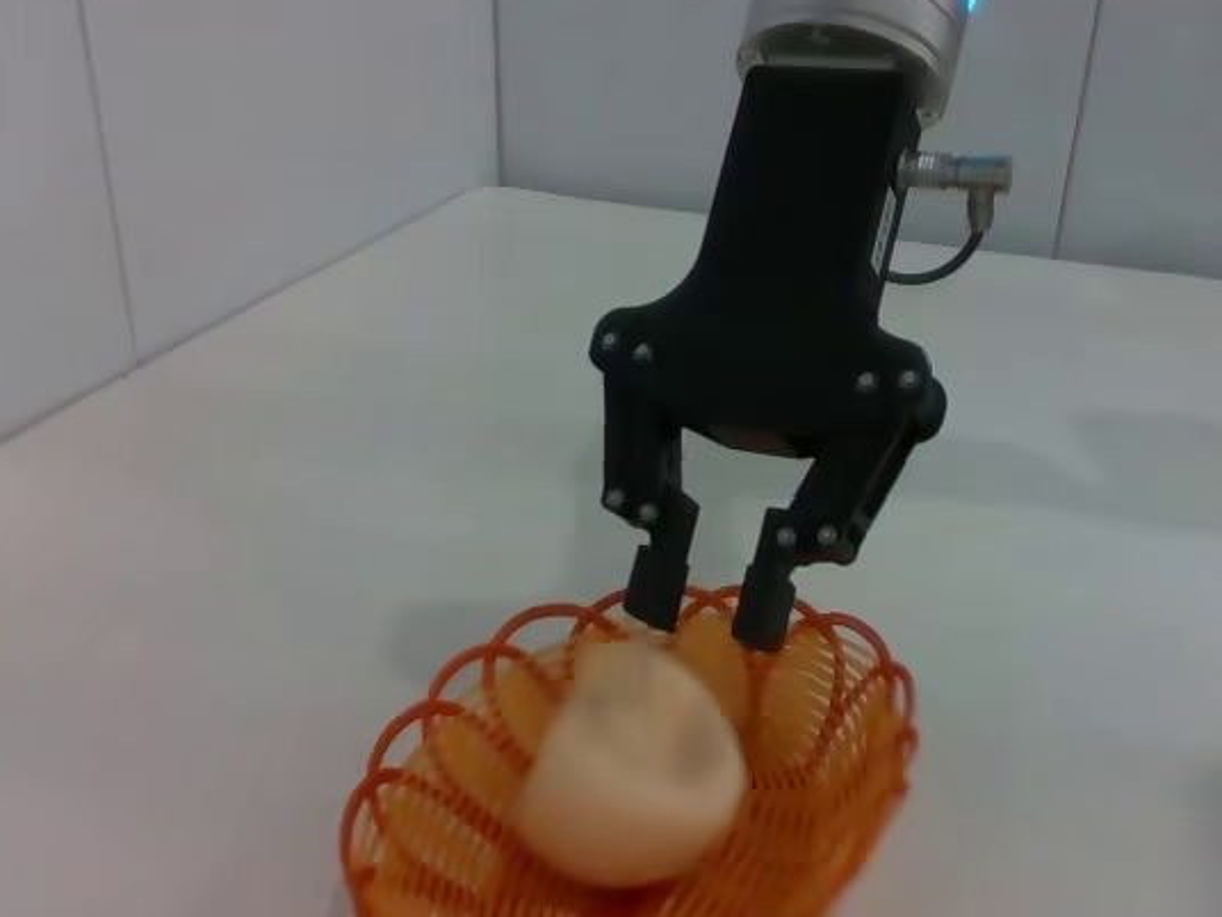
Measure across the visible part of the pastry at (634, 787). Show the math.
Real size: about 6.1 cm
Edge pixels: (594, 884), (685, 668)
Size in the image = sqrt((685 - 594)^2 + (884 - 668)^2) = 234 px
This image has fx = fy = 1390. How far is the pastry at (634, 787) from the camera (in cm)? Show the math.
Depth = focal length * real size / size in the image = 1390 * 6.1 / 234 = 36.2 cm
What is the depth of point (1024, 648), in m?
0.494
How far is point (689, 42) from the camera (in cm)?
89.5
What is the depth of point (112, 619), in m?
0.485
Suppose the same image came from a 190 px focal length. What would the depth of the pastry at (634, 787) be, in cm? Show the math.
Depth = focal length * real size / size in the image = 190 * 6.1 / 234 = 5.0 cm
